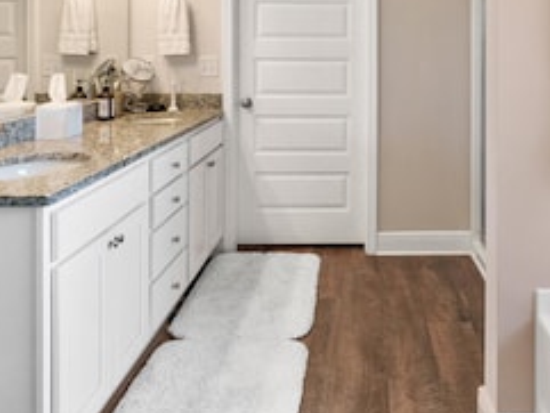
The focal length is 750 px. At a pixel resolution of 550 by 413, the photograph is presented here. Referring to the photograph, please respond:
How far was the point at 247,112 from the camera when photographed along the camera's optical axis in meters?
4.61

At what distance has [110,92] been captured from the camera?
4.06m

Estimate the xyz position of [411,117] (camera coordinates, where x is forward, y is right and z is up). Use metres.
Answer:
(4.43, 0.83, 0.54)

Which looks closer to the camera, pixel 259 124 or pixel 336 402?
pixel 336 402

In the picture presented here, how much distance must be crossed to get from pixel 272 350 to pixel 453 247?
185 centimetres

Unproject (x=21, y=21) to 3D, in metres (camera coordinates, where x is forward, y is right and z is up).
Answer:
(3.03, -0.96, 0.72)

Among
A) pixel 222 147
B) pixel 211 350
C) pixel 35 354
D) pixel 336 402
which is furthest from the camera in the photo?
pixel 222 147

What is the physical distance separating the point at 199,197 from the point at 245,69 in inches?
41.8

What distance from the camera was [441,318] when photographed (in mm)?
3363

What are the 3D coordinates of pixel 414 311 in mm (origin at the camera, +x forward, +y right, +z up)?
(3476, 652, -483)

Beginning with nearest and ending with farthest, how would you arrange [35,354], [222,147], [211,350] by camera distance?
[35,354] → [211,350] → [222,147]

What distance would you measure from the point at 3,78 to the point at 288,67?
1.99 m

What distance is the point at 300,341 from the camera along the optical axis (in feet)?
10.3

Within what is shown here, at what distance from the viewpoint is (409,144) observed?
4.46m

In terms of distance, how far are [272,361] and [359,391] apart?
410mm

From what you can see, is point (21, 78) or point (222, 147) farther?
point (222, 147)

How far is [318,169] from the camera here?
15.1 ft

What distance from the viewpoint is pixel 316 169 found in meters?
4.62

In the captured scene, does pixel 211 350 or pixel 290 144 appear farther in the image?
pixel 290 144

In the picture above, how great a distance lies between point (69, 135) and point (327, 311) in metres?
1.37

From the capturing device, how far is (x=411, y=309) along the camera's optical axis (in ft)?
11.5

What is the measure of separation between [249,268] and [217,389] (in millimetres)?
1532

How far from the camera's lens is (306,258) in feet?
14.3
